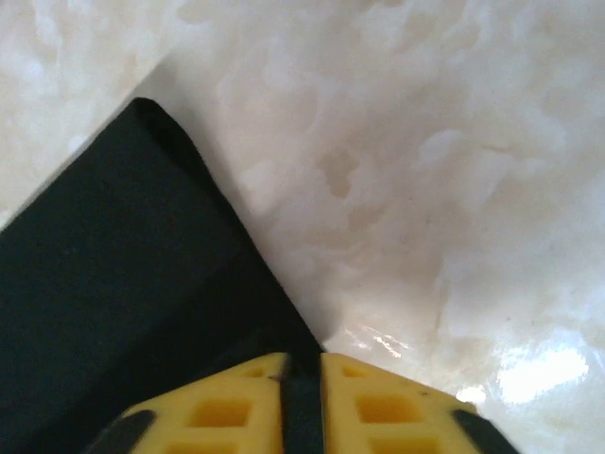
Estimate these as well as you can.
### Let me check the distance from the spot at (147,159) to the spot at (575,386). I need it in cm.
Roughly 14.0 centimeters

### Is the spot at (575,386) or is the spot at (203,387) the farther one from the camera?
The spot at (575,386)

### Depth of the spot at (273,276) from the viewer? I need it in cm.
Roughly 11.9 centimeters

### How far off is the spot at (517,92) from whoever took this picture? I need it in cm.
Roughly 9.1 centimeters

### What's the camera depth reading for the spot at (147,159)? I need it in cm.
Roughly 11.9 centimeters

